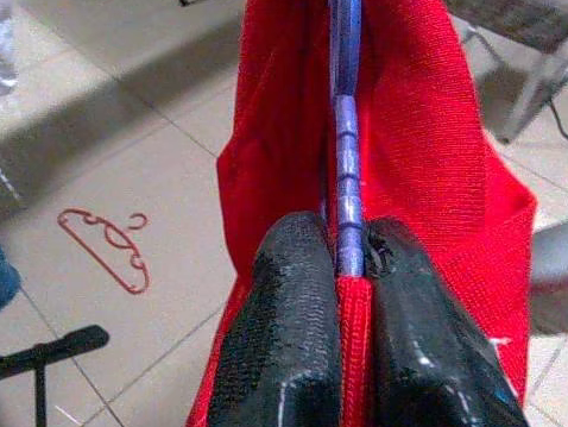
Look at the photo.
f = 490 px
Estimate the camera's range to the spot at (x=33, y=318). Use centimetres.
95.2 centimetres

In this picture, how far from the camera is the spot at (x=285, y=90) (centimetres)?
13.9 centimetres

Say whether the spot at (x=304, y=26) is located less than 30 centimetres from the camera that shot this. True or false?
True

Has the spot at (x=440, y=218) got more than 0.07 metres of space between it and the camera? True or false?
True

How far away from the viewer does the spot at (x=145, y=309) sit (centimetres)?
96.9 centimetres

